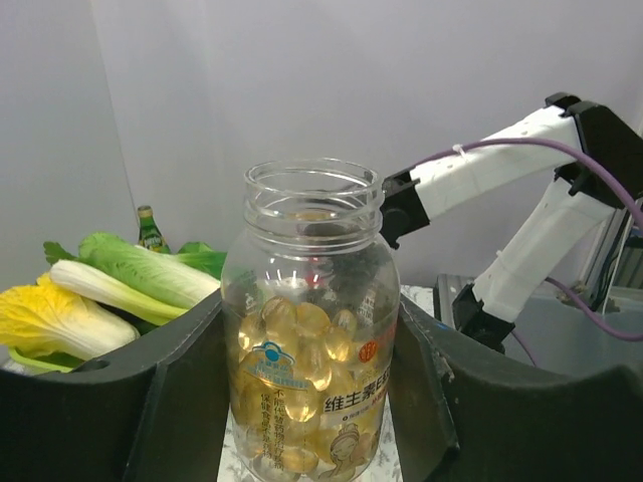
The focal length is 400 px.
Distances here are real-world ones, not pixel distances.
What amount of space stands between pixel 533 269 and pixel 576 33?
0.42m

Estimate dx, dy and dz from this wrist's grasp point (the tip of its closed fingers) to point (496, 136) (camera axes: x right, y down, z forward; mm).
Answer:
(211, -142, 298)

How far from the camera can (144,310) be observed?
591 mm

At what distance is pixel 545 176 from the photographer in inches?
29.26

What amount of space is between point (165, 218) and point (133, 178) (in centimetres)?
11.8

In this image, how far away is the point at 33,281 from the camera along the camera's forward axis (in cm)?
70.4

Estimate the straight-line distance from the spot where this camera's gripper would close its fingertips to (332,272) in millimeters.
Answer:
54

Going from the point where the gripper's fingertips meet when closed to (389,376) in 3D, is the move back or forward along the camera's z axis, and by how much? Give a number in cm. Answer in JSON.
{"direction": "back", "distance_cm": 3.5}

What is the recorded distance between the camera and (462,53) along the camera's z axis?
67.4cm

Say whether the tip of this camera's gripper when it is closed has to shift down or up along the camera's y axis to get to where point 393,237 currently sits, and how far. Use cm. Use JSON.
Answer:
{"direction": "up", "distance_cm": 2.7}

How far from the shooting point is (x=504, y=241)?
82.1cm

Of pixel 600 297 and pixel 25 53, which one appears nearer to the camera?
pixel 25 53

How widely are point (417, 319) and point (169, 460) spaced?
6.5 centimetres

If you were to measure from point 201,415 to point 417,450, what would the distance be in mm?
51

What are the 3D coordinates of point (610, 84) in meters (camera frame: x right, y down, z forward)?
(0.498, -0.268, 0.653)

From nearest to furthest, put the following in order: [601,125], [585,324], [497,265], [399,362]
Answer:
[399,362] → [601,125] → [497,265] → [585,324]

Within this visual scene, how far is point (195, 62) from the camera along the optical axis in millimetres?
774

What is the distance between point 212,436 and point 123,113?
91.1 cm

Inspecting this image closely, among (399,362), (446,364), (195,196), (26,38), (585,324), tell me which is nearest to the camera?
(446,364)

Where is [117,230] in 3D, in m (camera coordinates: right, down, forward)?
(-0.453, -0.033, 0.904)

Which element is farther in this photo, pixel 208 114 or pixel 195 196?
pixel 195 196

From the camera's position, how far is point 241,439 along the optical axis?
4.67 inches

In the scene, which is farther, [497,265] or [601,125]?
[497,265]

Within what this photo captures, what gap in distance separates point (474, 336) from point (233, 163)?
589mm

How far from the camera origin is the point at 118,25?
769 millimetres

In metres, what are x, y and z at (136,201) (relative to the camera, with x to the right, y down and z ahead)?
(-0.432, -0.106, 0.956)

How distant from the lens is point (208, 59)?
76.6 centimetres
